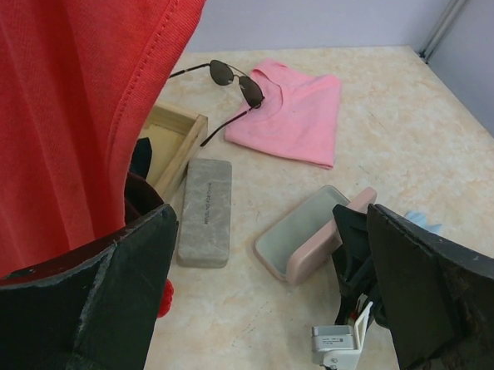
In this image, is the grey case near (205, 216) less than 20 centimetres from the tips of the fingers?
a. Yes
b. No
b.
